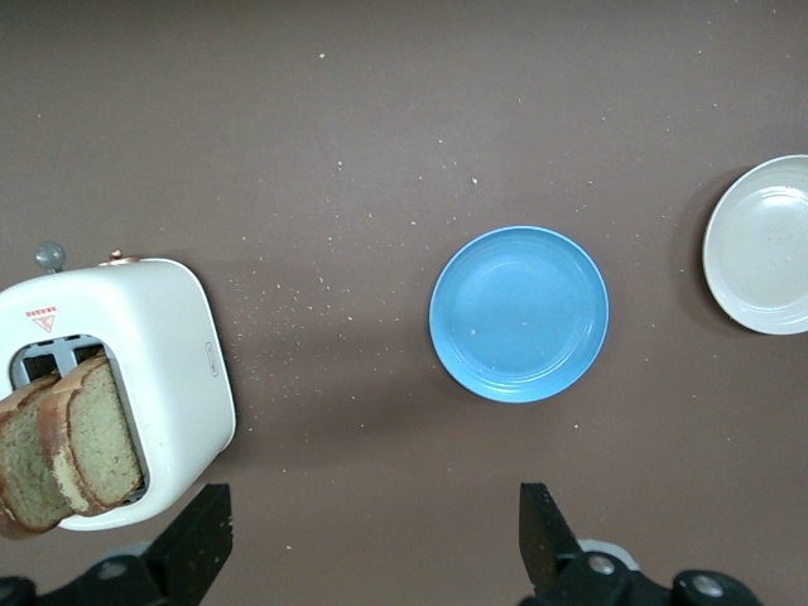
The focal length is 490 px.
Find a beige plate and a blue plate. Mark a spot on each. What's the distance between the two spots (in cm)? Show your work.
Beige plate: at (764, 246), depth ≈ 54.7 cm
Blue plate: at (519, 313), depth ≈ 55.3 cm
Difference in the image plane ≈ 28.7 cm
Depth difference = 55.3 - 54.7 = 0.6 cm
Distance = sqrt(difference in the image plane^2 + depth difference^2) = sqrt(28.7^2 + 0.6^2) = 28.7 cm
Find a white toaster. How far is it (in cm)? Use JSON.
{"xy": [171, 354], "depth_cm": 42.8}
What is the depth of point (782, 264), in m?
0.551
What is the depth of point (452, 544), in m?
0.603
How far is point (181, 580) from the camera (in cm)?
11.7
